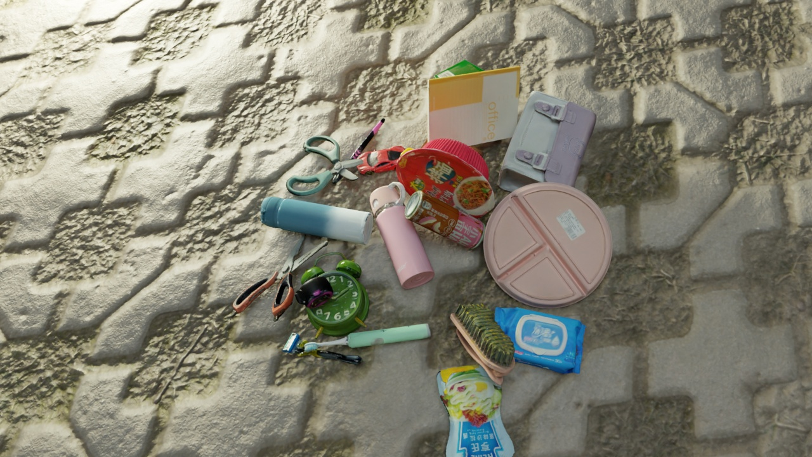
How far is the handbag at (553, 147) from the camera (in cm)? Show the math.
Edge pixels: (542, 92), (507, 191)
Real span across the line of sight ~ 20.6 cm
Apparent span = sqrt((542 - 507)**2 + (191 - 92)**2) = 105 px
Focal length ~ 580 px
Depth = focal length * real span / apparent span = 580 * 20.6 / 105 = 113.8 cm
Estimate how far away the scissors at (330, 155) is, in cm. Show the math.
Edge pixels: (288, 178), (357, 178)
Real span across the line of sight ~ 14.1 cm
Apparent span = 357 - 288 = 69 px
Depth = focal length * real span / apparent span = 580 * 14.1 / 69 = 118.5 cm
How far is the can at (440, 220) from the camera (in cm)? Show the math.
Edge pixels: (407, 202), (482, 238)
Real span across the line of sight ~ 15.2 cm
Apparent span = sqrt((482 - 407)**2 + (238 - 202)**2) = 83 px
Depth = focal length * real span / apparent span = 580 * 15.2 / 83 = 106.2 cm
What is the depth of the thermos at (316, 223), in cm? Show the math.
Edge pixels: (259, 211), (372, 230)
Real span across the line of sight ~ 22.1 cm
Apparent span = sqrt((372 - 259)**2 + (230 - 211)**2) = 115 px
Depth = focal length * real span / apparent span = 580 * 22.1 / 115 = 111.5 cm
